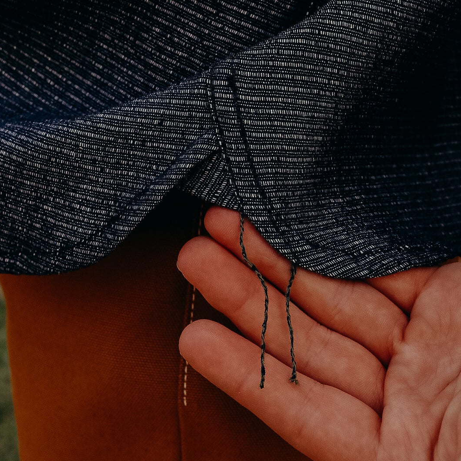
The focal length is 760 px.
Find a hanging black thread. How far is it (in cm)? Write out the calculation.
Location: (266, 296)
Edge pixels: (240, 212), (262, 388)
Apparent size = sqrt((262 - 240)**2 + (388 - 212)**2) = 177 px
Physical size ~ 5.4 cm
Depth = focal length * physical size / apparent size = 760 * 5.4 / 177 = 23.2 cm
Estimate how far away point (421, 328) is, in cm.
23.4
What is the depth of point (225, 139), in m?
0.228
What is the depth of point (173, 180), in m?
0.226
